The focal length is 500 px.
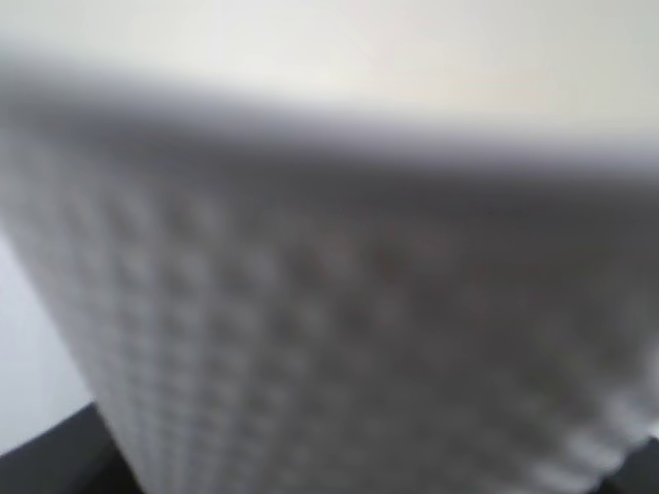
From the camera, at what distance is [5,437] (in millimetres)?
146

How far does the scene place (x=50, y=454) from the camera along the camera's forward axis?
0.068m

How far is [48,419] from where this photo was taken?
6.00 inches

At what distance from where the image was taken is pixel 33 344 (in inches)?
6.65

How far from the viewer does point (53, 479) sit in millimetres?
63

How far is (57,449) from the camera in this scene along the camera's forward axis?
69mm
